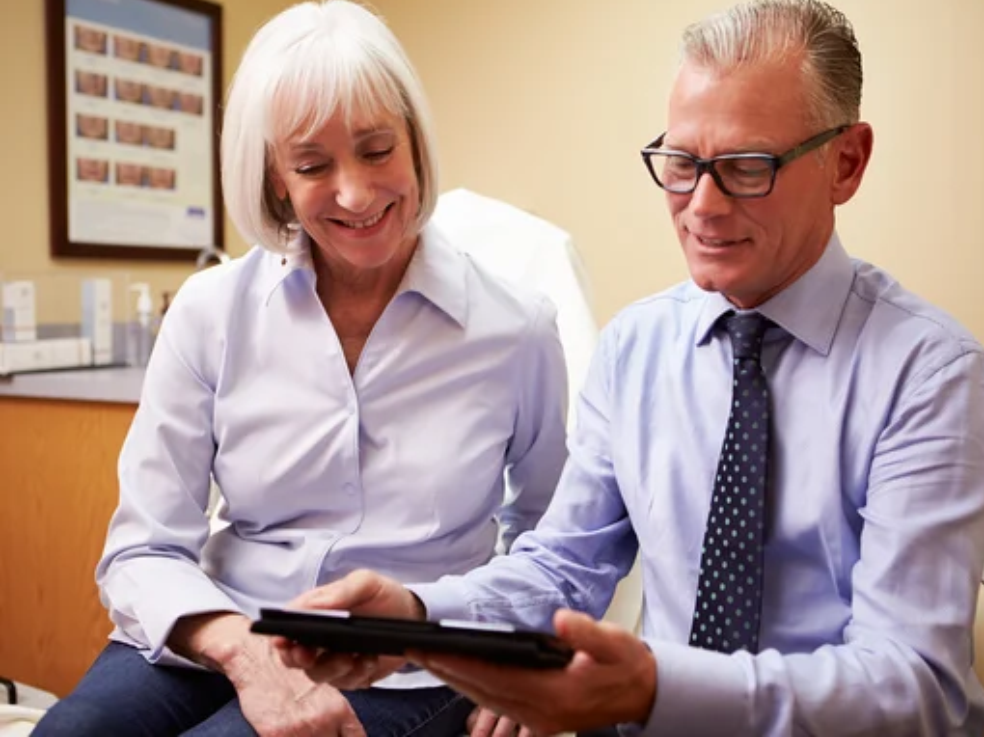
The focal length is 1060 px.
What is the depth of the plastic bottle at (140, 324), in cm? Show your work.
Edges: (142, 282), (140, 367)
True size ≈ 23.4 cm
Apparent size = √((142 - 140)² + (367 - 282)²) = 85 px
Depth = focal length × true size / apparent size = 1060 × 23.4 / 85 = 291.8 cm
